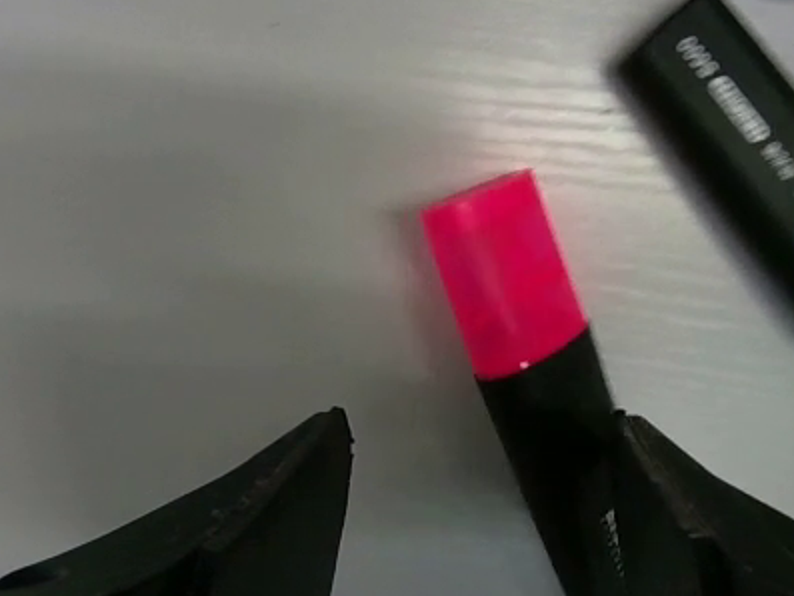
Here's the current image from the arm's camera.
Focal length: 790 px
[request] how long the pink cap in real life
Tell me briefly.
[reply] Somewhere around 3.2 cm.
[request] is the pink cap over 5 cm wide
[reply] No
